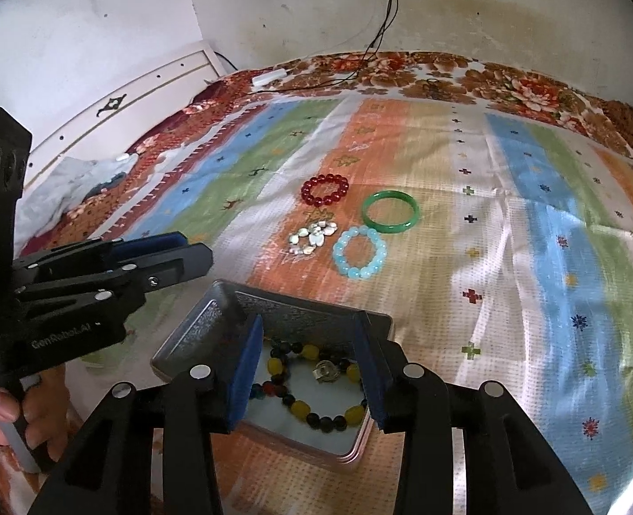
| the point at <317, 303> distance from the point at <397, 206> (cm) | 20.9 |
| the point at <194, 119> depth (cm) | 78.2 |
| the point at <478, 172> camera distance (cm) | 35.3 |
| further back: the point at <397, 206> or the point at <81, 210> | point at <81, 210> |
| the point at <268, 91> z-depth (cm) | 83.4 |
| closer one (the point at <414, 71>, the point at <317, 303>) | point at <317, 303> |
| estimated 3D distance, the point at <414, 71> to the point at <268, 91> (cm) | 51.6 |
